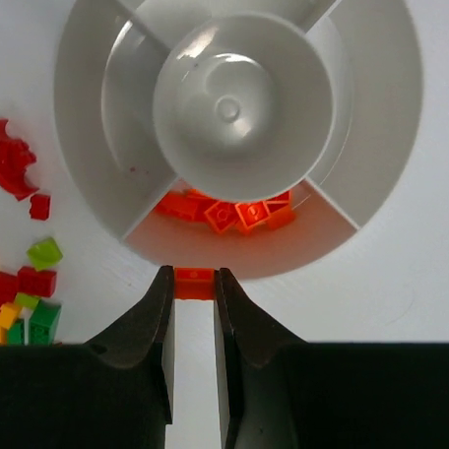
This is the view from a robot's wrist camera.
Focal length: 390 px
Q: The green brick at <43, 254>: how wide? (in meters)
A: 0.020
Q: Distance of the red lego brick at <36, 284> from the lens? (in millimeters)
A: 264
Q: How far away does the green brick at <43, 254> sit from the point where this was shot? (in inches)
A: 10.2
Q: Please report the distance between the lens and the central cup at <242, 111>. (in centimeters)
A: 22.1
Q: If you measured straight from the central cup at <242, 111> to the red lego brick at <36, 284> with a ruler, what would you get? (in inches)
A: 7.0
